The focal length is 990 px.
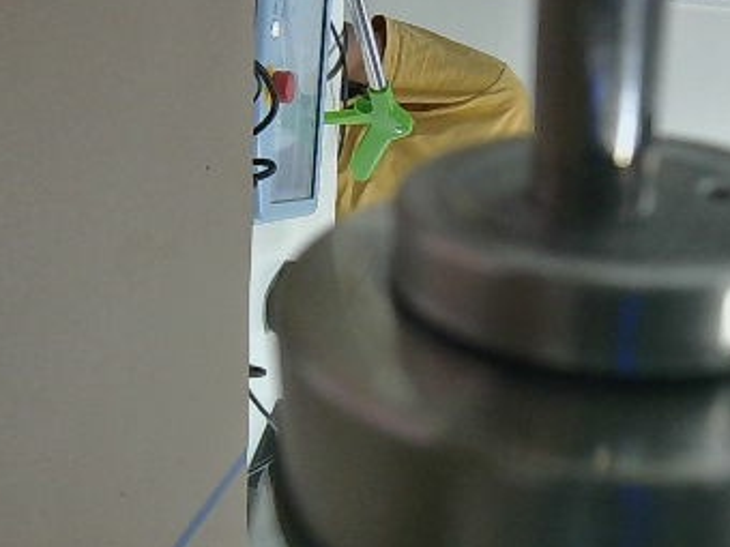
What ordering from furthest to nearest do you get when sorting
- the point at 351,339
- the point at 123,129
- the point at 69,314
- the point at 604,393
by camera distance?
the point at 123,129 → the point at 69,314 → the point at 351,339 → the point at 604,393

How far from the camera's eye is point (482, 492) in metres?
0.161

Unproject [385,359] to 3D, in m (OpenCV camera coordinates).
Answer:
(0.004, 0.016, 0.183)

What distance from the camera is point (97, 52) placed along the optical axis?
419 millimetres

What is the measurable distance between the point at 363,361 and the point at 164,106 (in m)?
0.337

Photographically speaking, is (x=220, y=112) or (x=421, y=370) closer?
(x=421, y=370)

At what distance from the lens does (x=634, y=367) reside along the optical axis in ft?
0.548

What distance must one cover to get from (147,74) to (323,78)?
2.043 ft

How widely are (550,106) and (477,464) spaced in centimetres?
6.4

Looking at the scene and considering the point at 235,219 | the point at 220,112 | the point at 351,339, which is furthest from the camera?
the point at 235,219

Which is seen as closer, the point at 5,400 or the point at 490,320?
the point at 490,320

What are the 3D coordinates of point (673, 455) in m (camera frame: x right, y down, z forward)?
(0.051, 0.030, 0.159)

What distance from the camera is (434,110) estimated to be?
159.0 cm

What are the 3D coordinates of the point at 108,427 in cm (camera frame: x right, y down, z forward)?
(-11.8, 7.1, 46.9)

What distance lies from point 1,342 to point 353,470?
234 millimetres

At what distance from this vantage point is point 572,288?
0.165 metres

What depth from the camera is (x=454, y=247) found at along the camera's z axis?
0.179 metres

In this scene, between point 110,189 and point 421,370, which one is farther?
point 110,189

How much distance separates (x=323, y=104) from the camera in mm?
1087

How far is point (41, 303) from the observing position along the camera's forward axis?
1.302 ft

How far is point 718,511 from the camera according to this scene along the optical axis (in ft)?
0.522

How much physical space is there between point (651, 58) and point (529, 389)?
6.1 centimetres

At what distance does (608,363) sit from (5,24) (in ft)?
0.878
